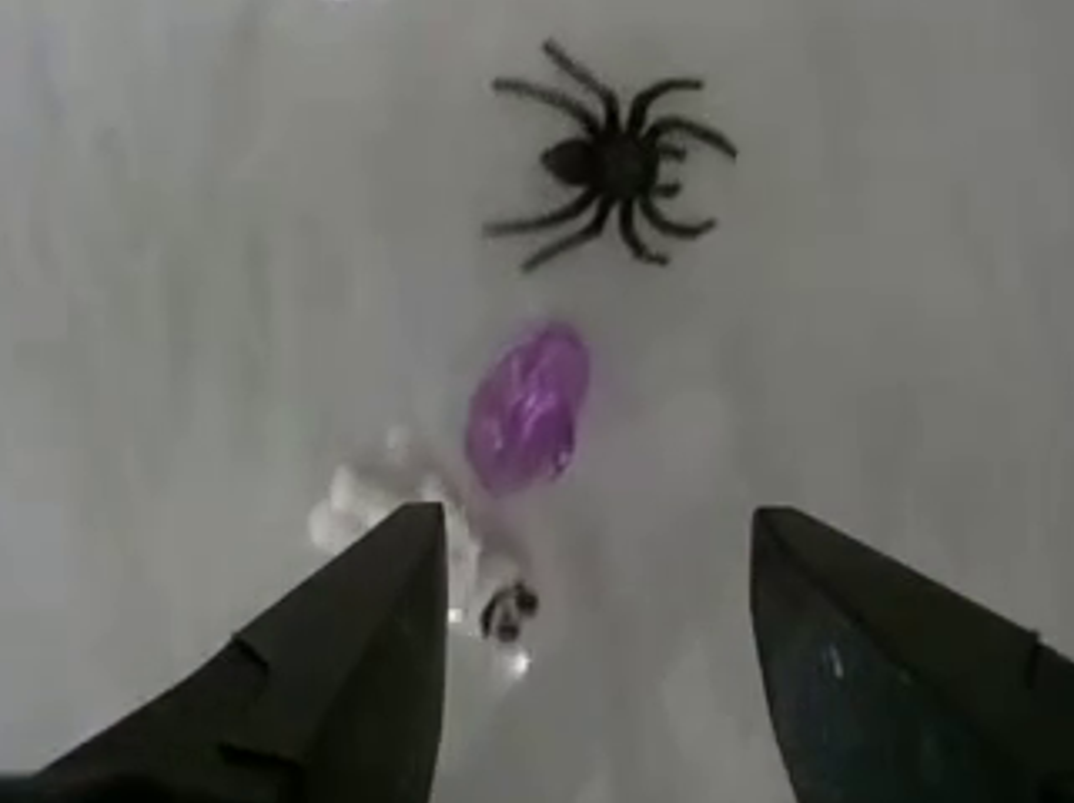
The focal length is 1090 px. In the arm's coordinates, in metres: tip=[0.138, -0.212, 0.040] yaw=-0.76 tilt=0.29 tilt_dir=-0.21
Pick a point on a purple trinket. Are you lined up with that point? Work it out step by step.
Purple trinket: at (530, 399)
Going straight down, the gripper lands at: (503, 443)
Gap right in the picture: about 0.004 m
Gap up in the picture: about 0.006 m
Picture right, in the arm's axes = (cos(yaw), sin(yaw)) = (cos(-0.76), sin(-0.76)) = (0.725, -0.689)
Picture up, in the arm's axes = (-sin(yaw), cos(yaw)) = (0.689, 0.725)
Move = gap right * picture right + gap up * picture up = 0.004 * (0.725, -0.689) + 0.006 * (0.689, 0.725) = (0.007, 0.002) m
New position = tip + move = (0.138, -0.212) + (0.007, 0.002) = (0.145, -0.210) m
Distance to move = sqrt(0.007^2 + 0.002^2) = 0.007 m
Lined up (within 0.02 m)? 0.007 < 0.02, so yes
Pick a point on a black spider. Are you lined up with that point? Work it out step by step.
Black spider: at (603, 158)
Going straight down, the gripper lands at: (503, 443)
Gap right in the picture: about 0.014 m
Gap up in the picture: about 0.039 m
Picture right, in the arm's axes = (cos(yaw), sin(yaw)) = (cos(-0.76), sin(-0.76)) = (0.725, -0.689)
Picture up, in the arm's axes = (-sin(yaw), cos(yaw)) = (0.689, 0.725)
Move = gap right * picture right + gap up * picture up = 0.014 * (0.725, -0.689) + 0.039 * (0.689, 0.725) = (0.037, 0.019) m
New position = tip + move = (0.138, -0.212) + (0.037, 0.019) = (0.175, -0.193) m
Distance to move = sqrt(0.037^2 + 0.019^2) = 0.042 m
Lined up (within 0.02 m)? 0.042 >= 0.02, so no
